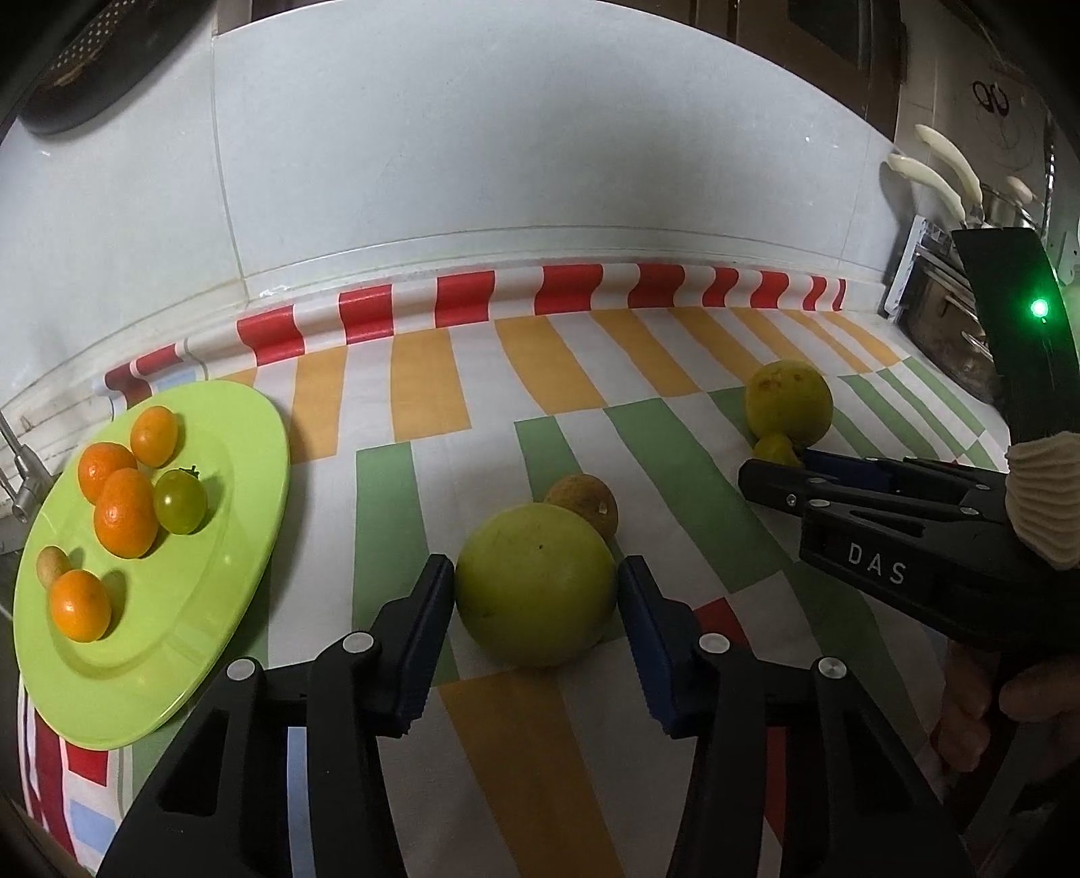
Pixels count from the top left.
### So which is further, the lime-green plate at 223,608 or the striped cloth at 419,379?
striped cloth

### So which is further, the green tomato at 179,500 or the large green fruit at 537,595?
green tomato

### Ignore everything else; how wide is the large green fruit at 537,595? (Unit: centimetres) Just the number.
4.4

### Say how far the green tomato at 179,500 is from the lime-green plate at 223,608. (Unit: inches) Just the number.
2.3

